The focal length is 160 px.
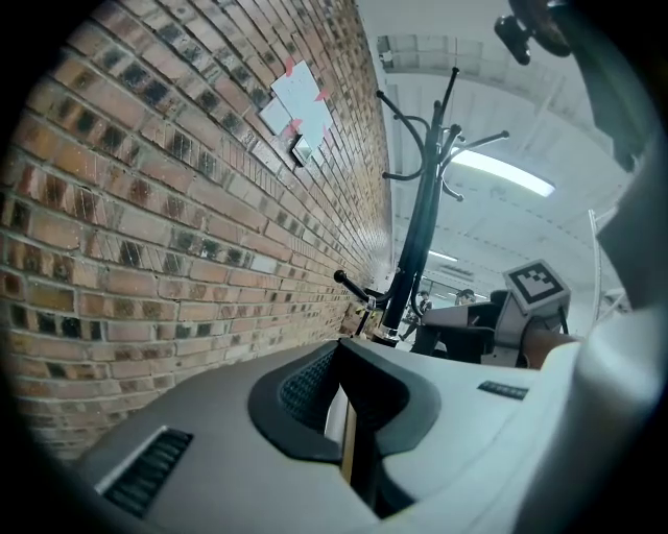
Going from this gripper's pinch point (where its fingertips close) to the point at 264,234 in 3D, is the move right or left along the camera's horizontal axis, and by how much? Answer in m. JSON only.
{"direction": "left", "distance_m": 0.237}

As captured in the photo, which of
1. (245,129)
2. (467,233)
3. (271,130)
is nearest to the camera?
(245,129)

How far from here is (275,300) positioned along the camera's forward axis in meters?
0.629

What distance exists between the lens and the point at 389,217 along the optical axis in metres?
2.573

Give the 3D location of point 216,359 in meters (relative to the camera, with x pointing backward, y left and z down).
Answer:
(-0.415, 0.405, 0.318)

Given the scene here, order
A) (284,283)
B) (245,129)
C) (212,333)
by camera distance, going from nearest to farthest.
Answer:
(245,129)
(212,333)
(284,283)

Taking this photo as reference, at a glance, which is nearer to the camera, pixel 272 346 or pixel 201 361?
pixel 201 361

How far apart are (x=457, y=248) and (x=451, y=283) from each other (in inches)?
47.48

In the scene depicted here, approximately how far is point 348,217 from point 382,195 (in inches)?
36.87

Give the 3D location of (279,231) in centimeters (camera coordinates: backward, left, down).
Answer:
(-53.2, 19.9, -12.5)

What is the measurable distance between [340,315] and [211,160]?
1632 mm

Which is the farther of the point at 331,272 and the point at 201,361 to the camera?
the point at 331,272

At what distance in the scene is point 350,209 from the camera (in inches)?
39.63

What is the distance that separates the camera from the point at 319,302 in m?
1.062

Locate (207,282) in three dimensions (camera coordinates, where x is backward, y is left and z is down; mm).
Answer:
(-346, 337, 42)

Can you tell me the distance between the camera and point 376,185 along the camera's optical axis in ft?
4.416

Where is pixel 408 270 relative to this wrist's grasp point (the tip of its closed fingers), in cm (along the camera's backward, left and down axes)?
(-16.9, -12.8, -4.5)

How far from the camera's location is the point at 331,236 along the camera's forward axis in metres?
0.894

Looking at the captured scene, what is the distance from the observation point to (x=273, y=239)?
52.1cm

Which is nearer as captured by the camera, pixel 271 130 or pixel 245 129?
pixel 245 129

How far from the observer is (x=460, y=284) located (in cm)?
400.4

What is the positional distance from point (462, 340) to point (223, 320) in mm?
580

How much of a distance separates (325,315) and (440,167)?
1.170 meters

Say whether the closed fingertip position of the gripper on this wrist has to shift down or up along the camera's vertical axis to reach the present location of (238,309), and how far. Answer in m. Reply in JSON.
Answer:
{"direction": "down", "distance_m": 0.090}

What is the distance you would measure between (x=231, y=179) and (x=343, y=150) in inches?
24.39

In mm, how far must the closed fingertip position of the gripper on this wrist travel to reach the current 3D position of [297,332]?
893

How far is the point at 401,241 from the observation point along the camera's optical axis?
448.9cm
